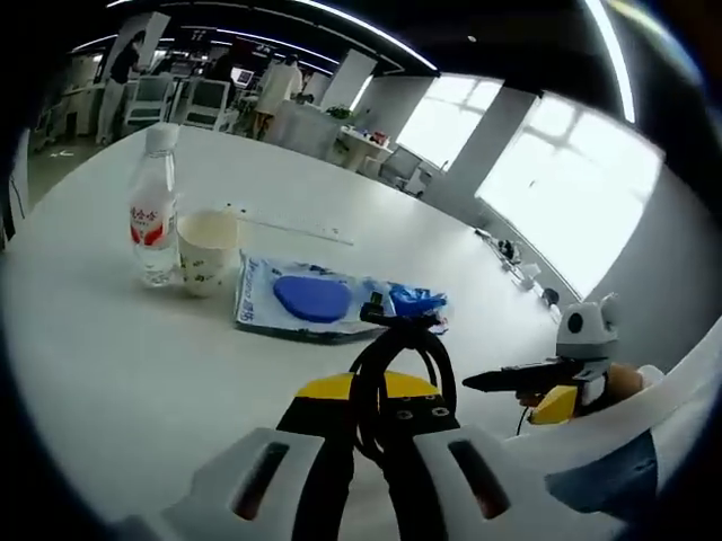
Input: How far is pixel <314, 148> from me, looking through this camera?
Output: 1.38 m.
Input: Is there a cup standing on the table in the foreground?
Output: Yes, there is.
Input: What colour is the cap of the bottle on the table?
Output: White.
Input: What's the distance to pixel <320, 182> from the camera position?
Output: 0.70 m.
Input: Which sits closer to the camera, pixel <522, 213> or the blue packets @ <323, 299>, in this frame?
Output: The blue packets @ <323, 299>.
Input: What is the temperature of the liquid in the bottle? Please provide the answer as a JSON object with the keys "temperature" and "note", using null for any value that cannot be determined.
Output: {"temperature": null, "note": "The temperature of the liquid cannot be determined from the photo."}
